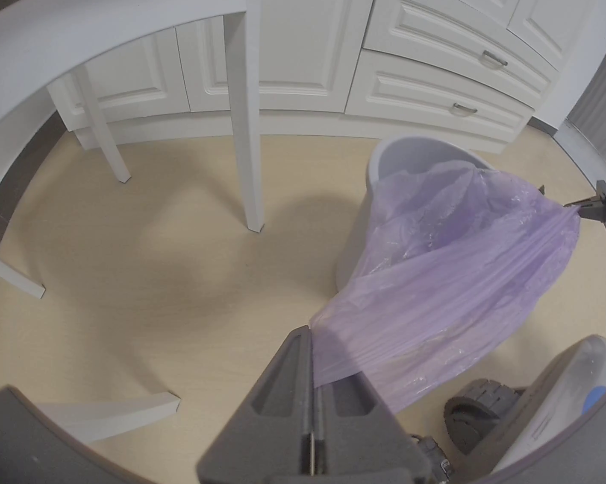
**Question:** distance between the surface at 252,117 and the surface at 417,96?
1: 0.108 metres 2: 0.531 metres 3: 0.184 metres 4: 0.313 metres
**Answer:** 2

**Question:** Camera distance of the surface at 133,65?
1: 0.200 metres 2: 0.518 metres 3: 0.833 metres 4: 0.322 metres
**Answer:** 4

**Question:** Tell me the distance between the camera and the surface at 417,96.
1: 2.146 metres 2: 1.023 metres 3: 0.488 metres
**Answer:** 3

